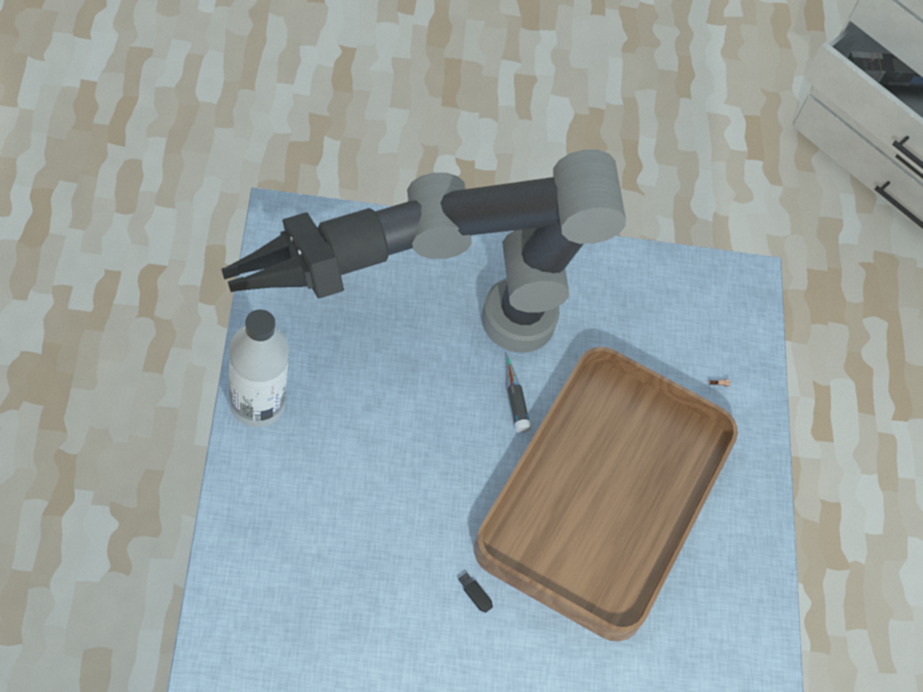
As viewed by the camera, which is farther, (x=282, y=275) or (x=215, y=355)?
(x=215, y=355)

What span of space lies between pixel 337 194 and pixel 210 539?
1.302 meters

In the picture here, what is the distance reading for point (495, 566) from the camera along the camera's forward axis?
156.0 centimetres

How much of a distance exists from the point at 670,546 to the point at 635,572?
0.171 feet

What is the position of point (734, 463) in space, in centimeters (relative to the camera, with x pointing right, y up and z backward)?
(30.8, -13.3, -168.8)

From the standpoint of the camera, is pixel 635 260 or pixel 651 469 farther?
pixel 635 260

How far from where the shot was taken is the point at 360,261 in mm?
1614

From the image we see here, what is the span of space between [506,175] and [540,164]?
0.074m

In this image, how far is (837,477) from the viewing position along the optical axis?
2.616 metres

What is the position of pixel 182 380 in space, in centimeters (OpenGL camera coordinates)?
(-47.3, -5.9, -253.5)

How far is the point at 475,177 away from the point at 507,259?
1.215 meters

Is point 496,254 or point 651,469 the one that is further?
point 496,254

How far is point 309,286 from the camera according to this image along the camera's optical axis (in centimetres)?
157.9

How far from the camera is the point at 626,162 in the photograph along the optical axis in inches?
114.03

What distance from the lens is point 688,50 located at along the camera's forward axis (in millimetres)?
3063

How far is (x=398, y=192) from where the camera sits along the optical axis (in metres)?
2.788

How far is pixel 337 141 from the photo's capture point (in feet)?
9.273

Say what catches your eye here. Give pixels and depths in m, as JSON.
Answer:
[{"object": "tray", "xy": [607, 494], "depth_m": 1.644}, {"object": "bottle", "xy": [258, 370], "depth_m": 1.522}]
